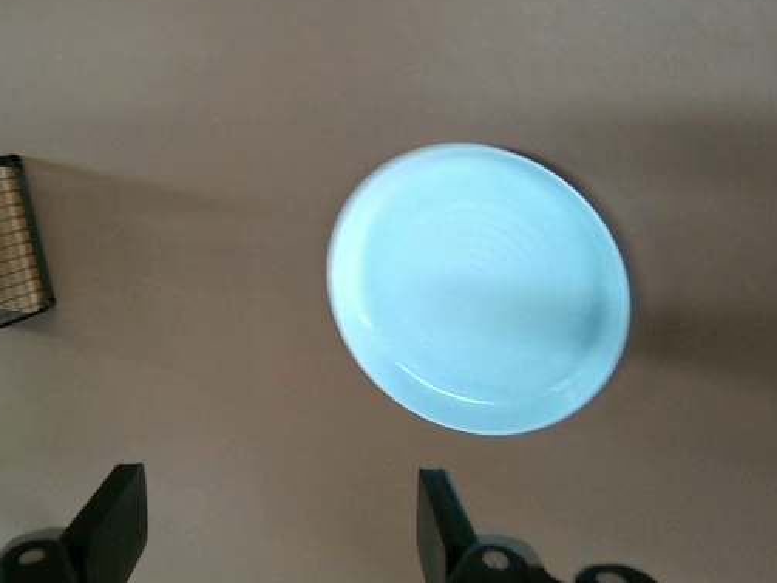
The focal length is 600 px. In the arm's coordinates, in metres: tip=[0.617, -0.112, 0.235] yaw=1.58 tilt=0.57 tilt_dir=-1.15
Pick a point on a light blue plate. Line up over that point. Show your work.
Light blue plate: at (479, 289)
Spot straight below the gripper: (505, 261)
Error right in the picture ≈ -0.014 m
Error up in the picture ≈ -0.021 m
Picture right, in the arm's axes = (cos(yaw), sin(yaw)) = (cos(1.58), sin(1.58)) = (-0.009, 1.000)
Picture up, in the arm's axes = (-sin(yaw), cos(yaw)) = (-1.000, -0.009)
Move = error right * picture right + error up * picture up = -0.014 * (-0.009, 1.000) + (-0.021) * (-1.000, -0.009) = (0.021, -0.014) m
Target = tip + move = (0.617, -0.112) + (0.021, -0.014) = (0.638, -0.126) m
Distance to move = sqrt(0.021^2 + (-0.014)^2) = 0.025 m
Lined up to begin with (within 0.02 m)? 0.025 >= 0.02, so no
